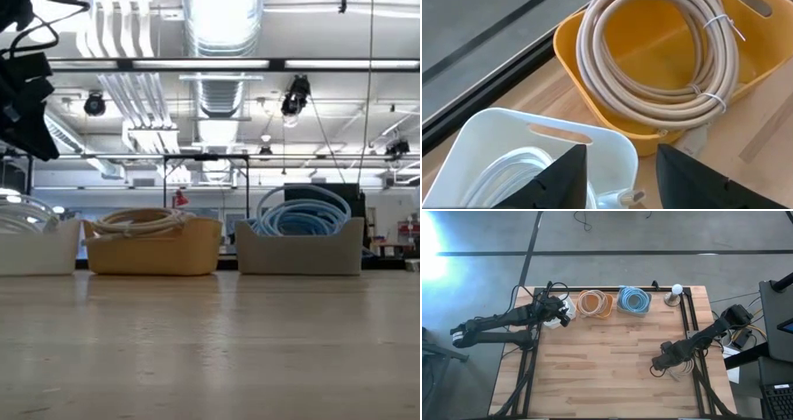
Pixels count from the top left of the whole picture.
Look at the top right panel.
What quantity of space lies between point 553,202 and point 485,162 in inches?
7.34

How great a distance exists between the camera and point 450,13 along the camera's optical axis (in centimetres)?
177.3

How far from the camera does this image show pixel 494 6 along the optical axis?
5.825 feet

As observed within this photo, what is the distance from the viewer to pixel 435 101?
4.703ft

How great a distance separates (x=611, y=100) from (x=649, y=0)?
0.143 metres

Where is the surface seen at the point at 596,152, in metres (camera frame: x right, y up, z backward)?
(-0.009, -0.036, -0.218)

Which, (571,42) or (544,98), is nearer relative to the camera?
(571,42)

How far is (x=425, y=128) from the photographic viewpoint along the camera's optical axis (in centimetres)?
29.9

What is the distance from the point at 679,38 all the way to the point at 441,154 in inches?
11.88

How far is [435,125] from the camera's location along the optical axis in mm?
304

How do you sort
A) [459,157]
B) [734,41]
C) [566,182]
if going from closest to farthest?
[566,182] < [459,157] < [734,41]

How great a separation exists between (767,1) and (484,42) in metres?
1.617

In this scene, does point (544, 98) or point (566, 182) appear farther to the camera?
point (544, 98)

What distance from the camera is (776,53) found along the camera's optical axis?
279 mm

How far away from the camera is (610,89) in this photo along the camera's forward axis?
9.11 inches

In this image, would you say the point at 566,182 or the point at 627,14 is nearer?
the point at 566,182

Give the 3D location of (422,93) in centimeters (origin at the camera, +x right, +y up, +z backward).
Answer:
(-97.7, 5.6, -146.8)

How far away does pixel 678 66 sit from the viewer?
332 mm

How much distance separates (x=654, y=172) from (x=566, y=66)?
130 mm

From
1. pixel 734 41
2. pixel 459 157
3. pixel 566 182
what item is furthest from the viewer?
pixel 734 41

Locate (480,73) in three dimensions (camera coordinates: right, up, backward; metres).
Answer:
(-0.681, 0.166, -1.506)

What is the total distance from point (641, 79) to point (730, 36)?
0.344 feet

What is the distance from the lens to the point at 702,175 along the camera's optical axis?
77 millimetres
